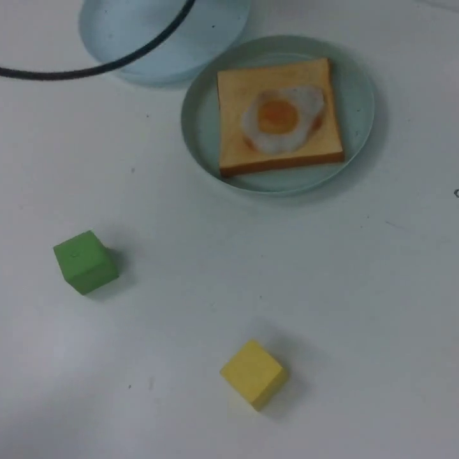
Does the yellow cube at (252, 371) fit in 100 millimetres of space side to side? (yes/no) yes
